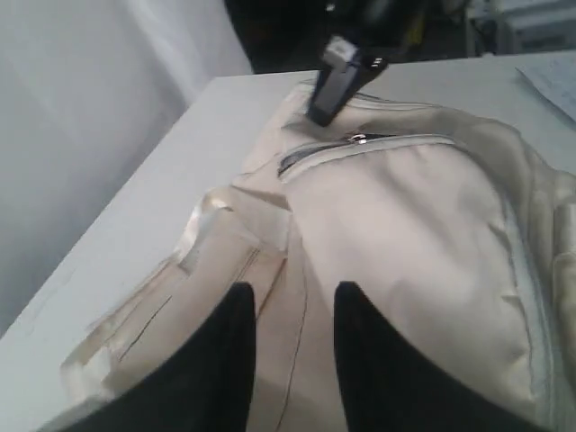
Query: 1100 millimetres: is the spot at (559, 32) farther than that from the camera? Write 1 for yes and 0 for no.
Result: 1
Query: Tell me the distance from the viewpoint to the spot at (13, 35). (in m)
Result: Estimated at 0.582 metres.
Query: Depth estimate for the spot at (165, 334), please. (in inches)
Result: That's 16.0 inches.
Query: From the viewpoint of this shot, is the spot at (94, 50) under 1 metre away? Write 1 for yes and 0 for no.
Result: 1
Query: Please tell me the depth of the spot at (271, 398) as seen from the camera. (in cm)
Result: Depth: 34.8 centimetres.
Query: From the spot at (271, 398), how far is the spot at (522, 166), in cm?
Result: The distance is about 24.6 centimetres.
